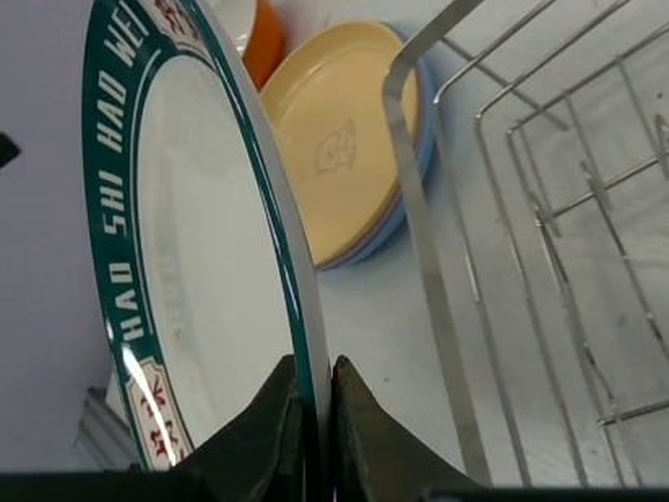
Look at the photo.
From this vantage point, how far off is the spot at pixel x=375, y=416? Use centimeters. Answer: Its depth is about 9.7 cm.
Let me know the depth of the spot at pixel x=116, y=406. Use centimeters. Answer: About 80.2 cm.
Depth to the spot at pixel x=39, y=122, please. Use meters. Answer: 0.769 m, roughly.
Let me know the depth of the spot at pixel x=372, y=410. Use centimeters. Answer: 10.0 cm, roughly.
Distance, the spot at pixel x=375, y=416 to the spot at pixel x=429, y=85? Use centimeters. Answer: Roughly 36.8 cm.
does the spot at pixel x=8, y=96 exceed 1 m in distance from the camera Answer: no
